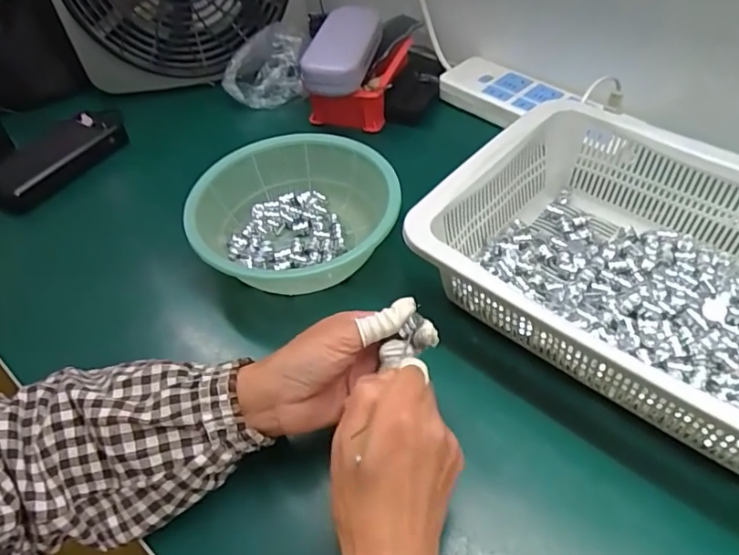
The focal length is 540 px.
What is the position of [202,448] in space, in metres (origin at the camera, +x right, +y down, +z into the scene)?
(-0.105, 0.108, 0.344)

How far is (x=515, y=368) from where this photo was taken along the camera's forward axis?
1.461 feet

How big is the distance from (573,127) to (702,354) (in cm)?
23.6

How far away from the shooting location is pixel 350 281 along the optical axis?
491 mm

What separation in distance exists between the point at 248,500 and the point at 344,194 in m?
0.316

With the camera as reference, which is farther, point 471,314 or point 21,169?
point 21,169

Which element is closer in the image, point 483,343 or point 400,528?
point 400,528

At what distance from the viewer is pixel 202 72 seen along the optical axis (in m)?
0.769

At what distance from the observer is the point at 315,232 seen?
1.749 feet

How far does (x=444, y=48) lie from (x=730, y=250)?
48.9 cm

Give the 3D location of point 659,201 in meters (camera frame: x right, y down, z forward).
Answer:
(0.265, -0.070, 0.498)

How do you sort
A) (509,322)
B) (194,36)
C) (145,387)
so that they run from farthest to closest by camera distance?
(194,36), (509,322), (145,387)

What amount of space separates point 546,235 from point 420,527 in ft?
1.032

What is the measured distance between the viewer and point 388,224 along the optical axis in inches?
17.98

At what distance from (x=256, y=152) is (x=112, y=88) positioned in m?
0.338

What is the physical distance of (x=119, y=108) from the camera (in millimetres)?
718

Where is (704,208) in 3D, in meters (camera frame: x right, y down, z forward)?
(0.293, -0.060, 0.476)

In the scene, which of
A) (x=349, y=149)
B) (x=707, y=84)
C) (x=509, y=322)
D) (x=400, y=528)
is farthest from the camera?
(x=707, y=84)

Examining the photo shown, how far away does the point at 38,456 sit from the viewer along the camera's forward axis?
1.140 feet

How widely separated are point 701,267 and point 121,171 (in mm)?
624

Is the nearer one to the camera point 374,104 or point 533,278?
point 533,278

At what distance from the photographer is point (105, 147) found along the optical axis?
0.661 meters

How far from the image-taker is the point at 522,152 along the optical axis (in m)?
0.496
